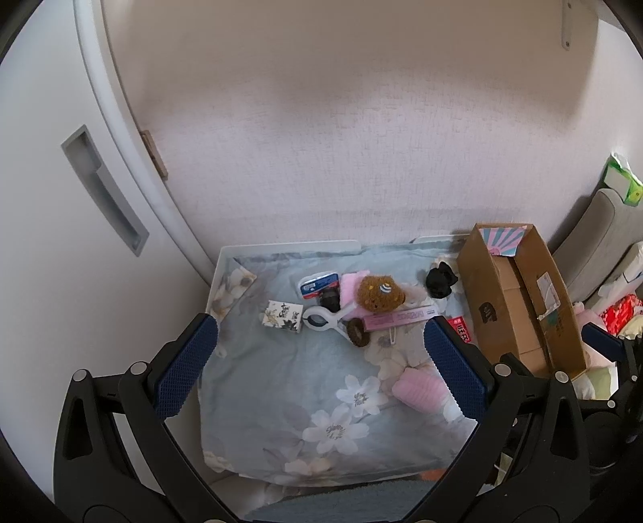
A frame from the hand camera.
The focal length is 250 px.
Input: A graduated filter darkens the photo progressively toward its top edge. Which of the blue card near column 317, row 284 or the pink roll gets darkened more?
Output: the blue card
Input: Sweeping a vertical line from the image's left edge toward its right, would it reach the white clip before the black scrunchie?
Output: yes
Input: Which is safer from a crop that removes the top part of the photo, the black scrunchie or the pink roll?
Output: the pink roll
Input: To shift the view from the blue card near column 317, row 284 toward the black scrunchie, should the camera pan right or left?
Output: right
